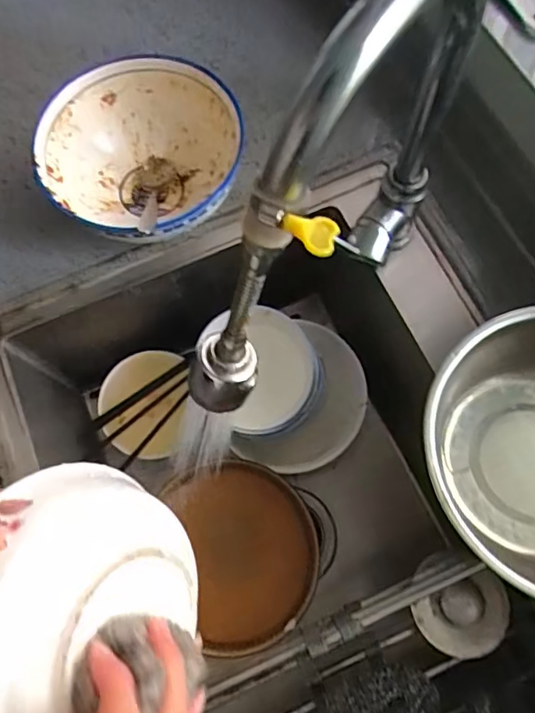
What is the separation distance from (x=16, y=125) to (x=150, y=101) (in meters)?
0.171

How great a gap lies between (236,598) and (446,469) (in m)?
0.241

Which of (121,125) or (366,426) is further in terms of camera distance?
(366,426)

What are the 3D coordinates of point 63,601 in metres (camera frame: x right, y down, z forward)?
(-0.097, 0.116, 0.251)

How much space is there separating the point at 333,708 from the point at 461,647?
0.121m

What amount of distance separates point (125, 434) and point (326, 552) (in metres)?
0.262

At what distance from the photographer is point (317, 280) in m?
0.739

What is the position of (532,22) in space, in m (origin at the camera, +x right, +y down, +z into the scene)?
(0.228, -0.289, 0.464)

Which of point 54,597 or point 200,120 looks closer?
point 54,597

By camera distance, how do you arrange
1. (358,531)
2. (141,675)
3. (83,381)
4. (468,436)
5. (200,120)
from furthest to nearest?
(358,531) → (83,381) → (200,120) → (468,436) → (141,675)

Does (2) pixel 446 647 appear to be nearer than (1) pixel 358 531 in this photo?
Yes

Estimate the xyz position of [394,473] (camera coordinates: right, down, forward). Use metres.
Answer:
(0.159, 0.147, 0.684)

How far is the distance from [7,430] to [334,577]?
18.91 inches

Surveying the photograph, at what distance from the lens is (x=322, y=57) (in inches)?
8.73

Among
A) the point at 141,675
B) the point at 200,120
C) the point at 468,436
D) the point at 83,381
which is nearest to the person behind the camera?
the point at 141,675

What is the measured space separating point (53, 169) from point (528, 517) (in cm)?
50.5

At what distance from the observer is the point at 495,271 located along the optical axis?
21.97 inches

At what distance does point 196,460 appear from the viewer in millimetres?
546

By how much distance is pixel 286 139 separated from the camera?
0.777ft

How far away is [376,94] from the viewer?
1.620ft

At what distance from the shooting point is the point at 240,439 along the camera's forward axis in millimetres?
591

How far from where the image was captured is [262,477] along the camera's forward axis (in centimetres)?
55.1

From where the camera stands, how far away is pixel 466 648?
1.546ft
